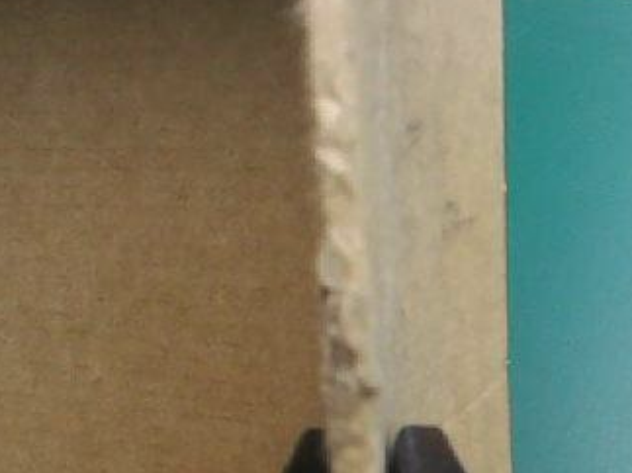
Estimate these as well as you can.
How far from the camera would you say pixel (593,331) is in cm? ~50.5 centimetres.
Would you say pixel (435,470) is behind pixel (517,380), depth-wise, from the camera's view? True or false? False.
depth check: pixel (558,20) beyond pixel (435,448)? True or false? True.
